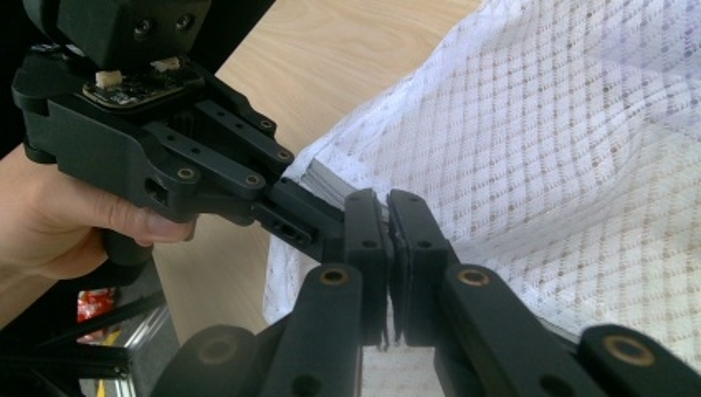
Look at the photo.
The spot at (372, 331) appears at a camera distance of 0.075 m.
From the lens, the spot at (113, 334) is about 1.460 m away.
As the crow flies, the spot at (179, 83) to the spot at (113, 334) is 1.721 m.
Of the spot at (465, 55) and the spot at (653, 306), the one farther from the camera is the spot at (465, 55).
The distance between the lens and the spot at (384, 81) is 0.241 m.
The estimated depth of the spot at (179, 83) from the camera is 0.128 m.
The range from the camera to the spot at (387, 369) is 0.155 m.
